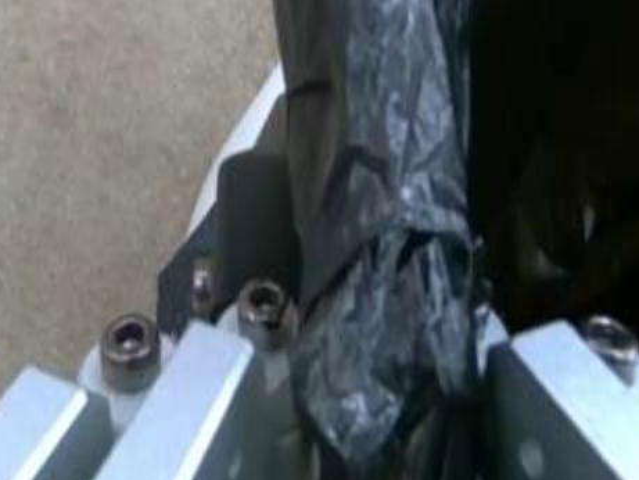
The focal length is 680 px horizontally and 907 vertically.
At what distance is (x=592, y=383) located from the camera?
8.2 centimetres

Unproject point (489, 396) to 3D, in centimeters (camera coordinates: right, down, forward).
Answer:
(2.2, 1.5, 9.4)

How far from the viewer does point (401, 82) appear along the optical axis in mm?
92

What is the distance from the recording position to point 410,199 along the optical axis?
0.089m

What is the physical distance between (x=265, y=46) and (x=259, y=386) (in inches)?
15.00

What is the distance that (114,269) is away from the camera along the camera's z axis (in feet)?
1.254

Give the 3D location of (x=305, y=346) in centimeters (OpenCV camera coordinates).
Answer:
(-0.2, 1.0, 8.6)

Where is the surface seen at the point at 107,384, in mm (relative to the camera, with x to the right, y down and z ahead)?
(-29, 15, 93)

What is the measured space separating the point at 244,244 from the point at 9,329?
28.5 centimetres

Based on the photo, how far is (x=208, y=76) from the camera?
0.435 m

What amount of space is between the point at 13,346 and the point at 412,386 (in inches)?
12.62

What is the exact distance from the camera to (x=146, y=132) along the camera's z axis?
0.409 m

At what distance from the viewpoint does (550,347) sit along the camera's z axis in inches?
3.45

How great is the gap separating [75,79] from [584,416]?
377mm

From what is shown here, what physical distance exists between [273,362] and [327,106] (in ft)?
0.095

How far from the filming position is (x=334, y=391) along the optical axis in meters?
0.083

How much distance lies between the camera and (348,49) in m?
0.094
